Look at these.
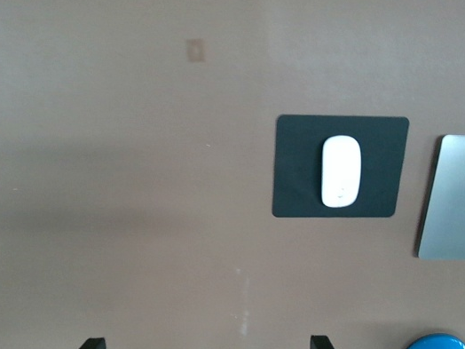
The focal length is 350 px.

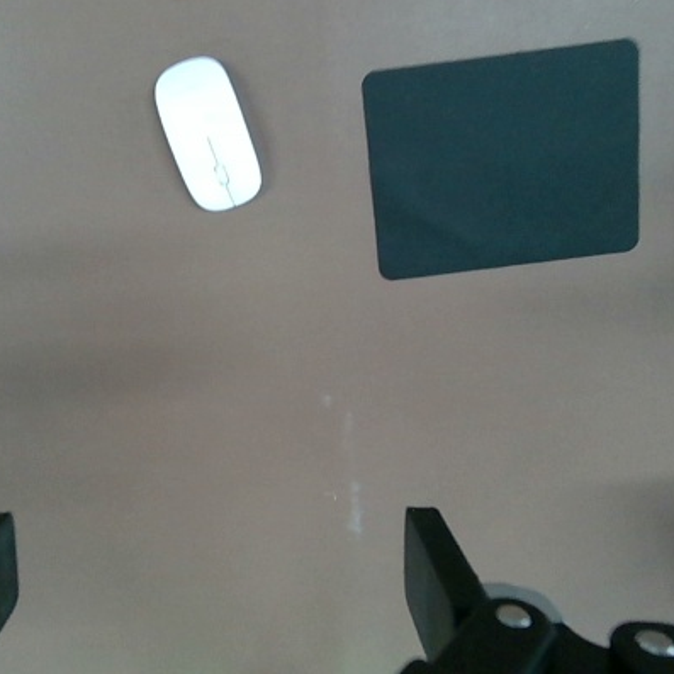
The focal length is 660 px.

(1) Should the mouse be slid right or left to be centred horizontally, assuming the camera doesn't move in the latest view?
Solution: Right
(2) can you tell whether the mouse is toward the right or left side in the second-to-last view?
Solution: Right
